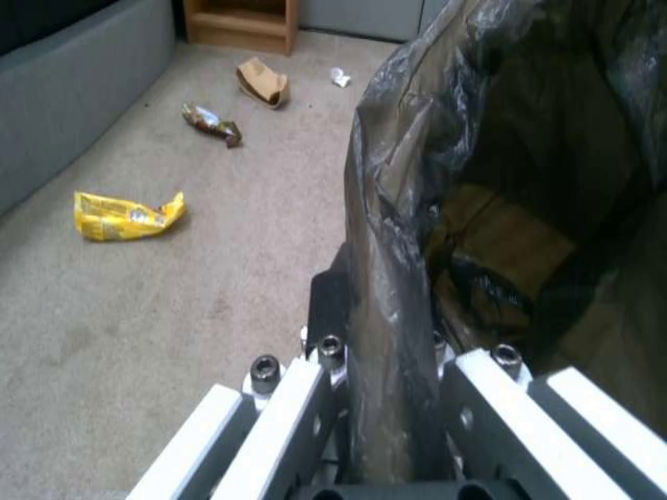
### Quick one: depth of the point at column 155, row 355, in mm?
I'd estimate 470 millimetres.

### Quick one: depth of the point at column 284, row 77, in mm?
I'd estimate 1056 millimetres.

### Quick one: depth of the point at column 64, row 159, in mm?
I'd estimate 740 millimetres.

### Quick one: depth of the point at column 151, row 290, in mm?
I'd estimate 538 millimetres.

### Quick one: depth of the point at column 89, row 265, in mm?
I'd estimate 550 millimetres.

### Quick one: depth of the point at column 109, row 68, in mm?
I'd estimate 849 millimetres.

